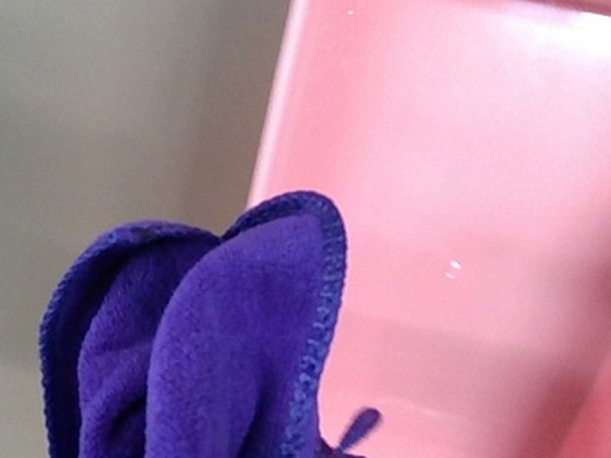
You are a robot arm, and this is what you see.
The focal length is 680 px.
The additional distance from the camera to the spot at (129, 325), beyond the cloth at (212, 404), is 26 mm.
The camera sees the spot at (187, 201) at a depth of 394 mm.
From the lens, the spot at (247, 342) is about 153 mm away.
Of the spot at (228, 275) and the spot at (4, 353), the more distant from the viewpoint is the spot at (4, 353).
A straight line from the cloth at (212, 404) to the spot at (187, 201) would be 270 mm long.
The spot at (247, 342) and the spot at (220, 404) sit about 19 mm from each other.
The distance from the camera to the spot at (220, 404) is 137 mm.
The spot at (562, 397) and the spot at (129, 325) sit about 350 mm from each other.
